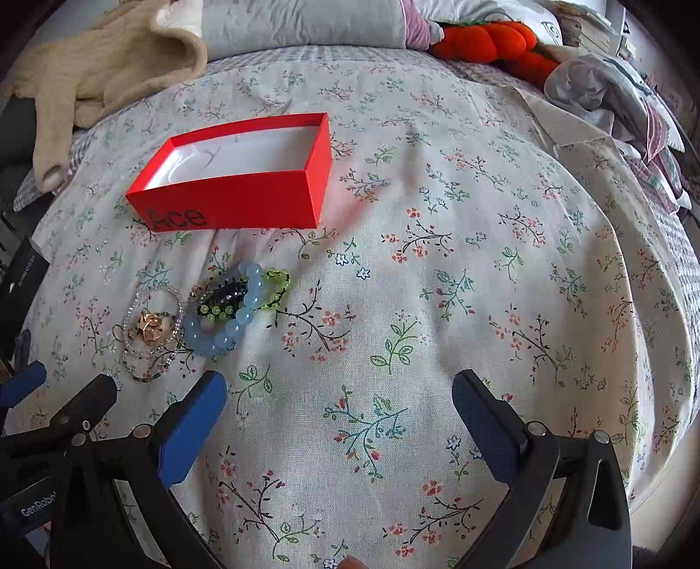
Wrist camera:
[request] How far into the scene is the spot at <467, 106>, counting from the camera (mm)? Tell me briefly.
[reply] 339 mm or so.
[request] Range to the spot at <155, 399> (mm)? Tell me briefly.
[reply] The camera is 144 mm from the spot at <155, 399>.
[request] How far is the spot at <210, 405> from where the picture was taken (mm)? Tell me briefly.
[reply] Somewhere near 88 mm.
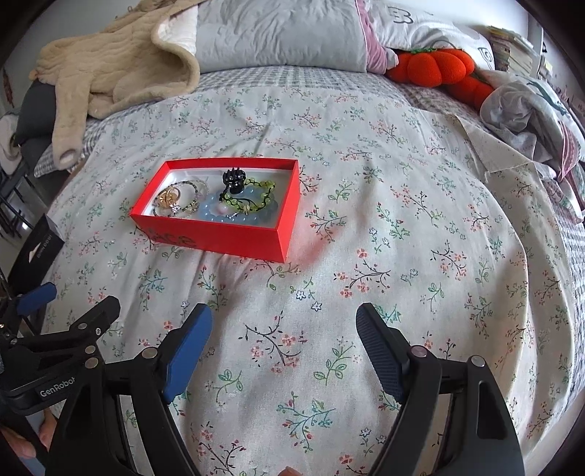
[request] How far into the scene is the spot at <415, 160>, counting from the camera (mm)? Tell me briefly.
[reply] 310 mm or so.
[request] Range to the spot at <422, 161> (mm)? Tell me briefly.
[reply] The camera is 311 mm from the spot at <422, 161>.
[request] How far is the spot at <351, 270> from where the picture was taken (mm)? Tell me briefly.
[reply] Somewhere near 217 mm.
